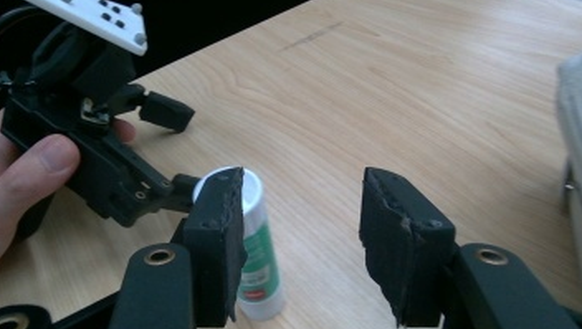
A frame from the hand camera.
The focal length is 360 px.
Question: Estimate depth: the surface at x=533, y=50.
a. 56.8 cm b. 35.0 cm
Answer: b

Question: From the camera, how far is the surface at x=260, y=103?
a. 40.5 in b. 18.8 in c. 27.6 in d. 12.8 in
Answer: d

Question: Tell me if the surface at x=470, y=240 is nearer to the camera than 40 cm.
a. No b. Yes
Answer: b

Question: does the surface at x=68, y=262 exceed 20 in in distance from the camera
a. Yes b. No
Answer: b

